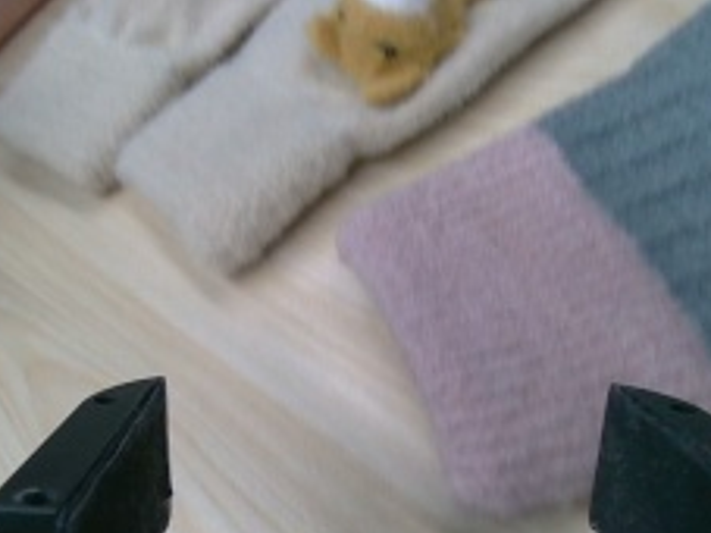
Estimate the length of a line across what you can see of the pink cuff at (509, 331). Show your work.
Actual size ≈ 5.0 cm
Edges: (414, 380), (647, 263)
Size in pixels = √((647 − 414)² + (380 − 263)²) = 261 px
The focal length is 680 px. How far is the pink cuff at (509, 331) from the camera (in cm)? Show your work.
Distance = focal length × actual size / size in pixels = 680 × 5.0 / 261 = 13.0 cm
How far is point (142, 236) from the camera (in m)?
0.218
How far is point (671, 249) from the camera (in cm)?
13.1
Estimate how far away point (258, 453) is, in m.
0.162
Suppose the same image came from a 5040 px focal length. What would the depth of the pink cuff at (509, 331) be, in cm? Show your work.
Distance = focal length × actual size / size in pixels = 5040 × 5.0 / 261 = 96.6 cm
